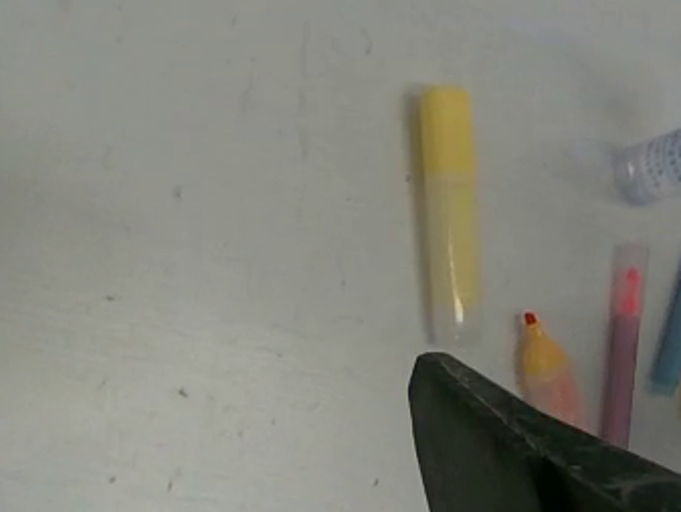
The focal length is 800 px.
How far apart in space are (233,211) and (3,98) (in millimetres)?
103

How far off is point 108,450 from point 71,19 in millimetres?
173

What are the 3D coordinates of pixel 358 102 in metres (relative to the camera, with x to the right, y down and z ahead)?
(0.007, -0.070, 0.372)

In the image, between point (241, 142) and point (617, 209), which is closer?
point (241, 142)

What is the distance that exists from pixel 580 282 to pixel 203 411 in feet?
0.683

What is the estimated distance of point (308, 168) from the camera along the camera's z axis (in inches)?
13.92

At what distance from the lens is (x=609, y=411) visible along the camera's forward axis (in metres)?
0.405

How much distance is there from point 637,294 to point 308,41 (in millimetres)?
212

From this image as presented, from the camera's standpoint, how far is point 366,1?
38.4 cm

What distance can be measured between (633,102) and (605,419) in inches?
6.77

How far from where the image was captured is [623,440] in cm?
40.6

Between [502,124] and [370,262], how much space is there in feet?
0.349

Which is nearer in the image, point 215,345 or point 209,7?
point 215,345

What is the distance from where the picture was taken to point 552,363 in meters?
0.384

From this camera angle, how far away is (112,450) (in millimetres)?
292

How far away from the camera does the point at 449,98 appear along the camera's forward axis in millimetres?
375

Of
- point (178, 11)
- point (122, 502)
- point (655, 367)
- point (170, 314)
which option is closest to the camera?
point (122, 502)

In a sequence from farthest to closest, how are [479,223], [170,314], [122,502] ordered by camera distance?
1. [479,223]
2. [170,314]
3. [122,502]

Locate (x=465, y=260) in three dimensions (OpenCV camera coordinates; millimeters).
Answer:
(55, 2, 368)

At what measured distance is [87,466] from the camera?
286 millimetres

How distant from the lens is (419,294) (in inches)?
14.55

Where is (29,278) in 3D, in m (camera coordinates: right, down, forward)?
(-0.118, 0.008, 0.288)
